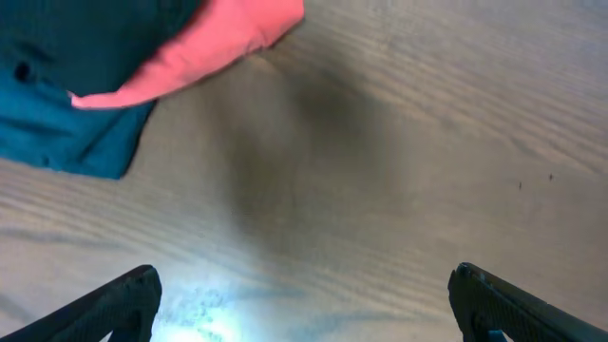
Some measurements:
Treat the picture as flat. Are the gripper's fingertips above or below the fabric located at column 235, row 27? Below.
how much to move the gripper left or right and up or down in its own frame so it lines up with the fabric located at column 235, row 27 Left: 5.5 centimetres, then up: 6.8 centimetres.
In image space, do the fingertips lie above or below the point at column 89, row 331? Above.
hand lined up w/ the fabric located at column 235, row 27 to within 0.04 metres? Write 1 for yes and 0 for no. 0
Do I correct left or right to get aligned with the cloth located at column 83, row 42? Left.
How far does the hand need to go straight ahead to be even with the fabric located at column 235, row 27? 19.1 centimetres.
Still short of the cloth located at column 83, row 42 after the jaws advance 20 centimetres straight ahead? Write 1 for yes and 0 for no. 0
